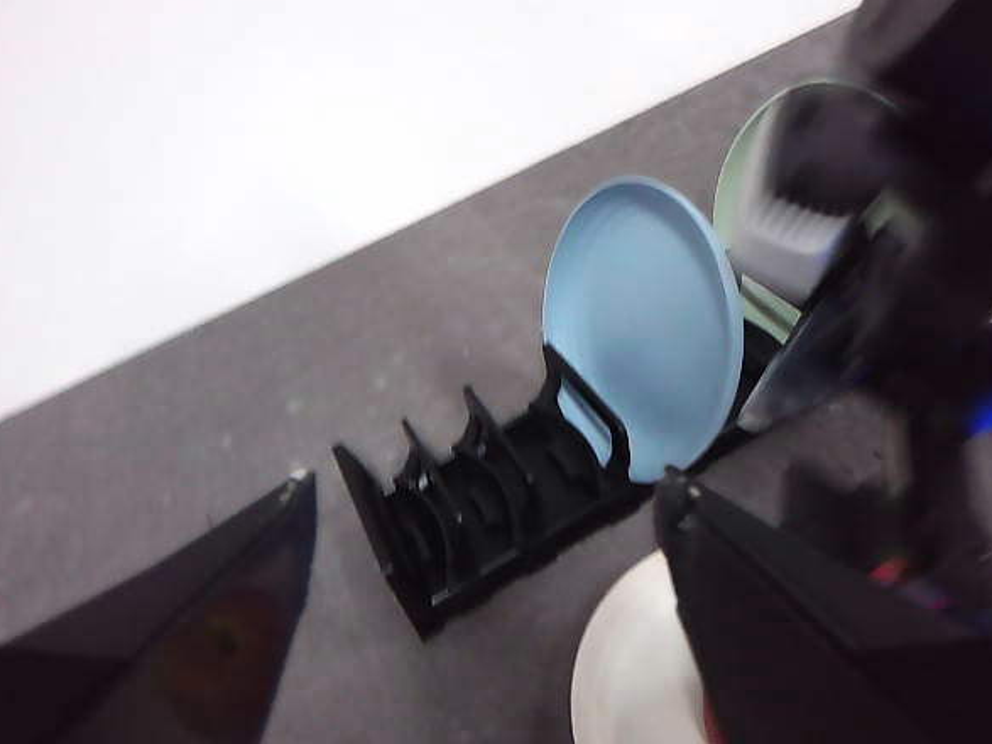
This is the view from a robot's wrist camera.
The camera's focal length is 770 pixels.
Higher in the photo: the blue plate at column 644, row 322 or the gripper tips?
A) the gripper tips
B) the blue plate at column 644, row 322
B
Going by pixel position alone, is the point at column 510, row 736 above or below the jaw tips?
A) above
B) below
B
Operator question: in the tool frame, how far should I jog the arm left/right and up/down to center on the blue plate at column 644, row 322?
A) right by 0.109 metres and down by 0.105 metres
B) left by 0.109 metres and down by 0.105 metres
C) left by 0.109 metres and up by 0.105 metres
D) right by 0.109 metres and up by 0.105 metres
A
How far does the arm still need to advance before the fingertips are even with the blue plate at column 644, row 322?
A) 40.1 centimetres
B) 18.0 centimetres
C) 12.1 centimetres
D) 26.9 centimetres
A
